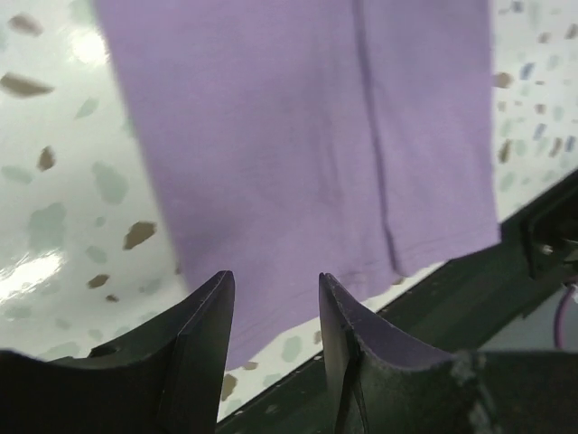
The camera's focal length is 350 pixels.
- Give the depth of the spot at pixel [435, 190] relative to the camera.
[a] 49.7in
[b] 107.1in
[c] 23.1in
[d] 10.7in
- [d]
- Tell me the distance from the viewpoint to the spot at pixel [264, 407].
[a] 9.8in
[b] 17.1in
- [a]
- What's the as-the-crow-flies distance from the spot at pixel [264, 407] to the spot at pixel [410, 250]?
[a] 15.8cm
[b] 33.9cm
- [a]
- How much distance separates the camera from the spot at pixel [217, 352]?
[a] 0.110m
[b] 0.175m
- [a]
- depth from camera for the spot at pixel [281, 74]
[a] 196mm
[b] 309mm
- [a]
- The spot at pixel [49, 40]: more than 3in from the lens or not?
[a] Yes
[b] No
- [a]
